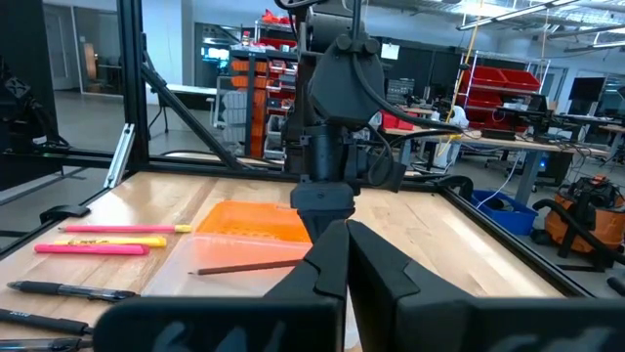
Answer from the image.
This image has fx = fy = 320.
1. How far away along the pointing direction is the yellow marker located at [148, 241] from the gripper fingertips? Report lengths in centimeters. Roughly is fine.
Roughly 28 cm
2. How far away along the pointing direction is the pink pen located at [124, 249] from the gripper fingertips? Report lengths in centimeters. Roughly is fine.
Roughly 26 cm
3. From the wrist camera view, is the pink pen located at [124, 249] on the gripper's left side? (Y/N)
Y
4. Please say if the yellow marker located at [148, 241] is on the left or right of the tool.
Left
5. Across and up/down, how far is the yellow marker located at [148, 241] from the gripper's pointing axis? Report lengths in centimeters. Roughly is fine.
Left 24 cm, down 18 cm
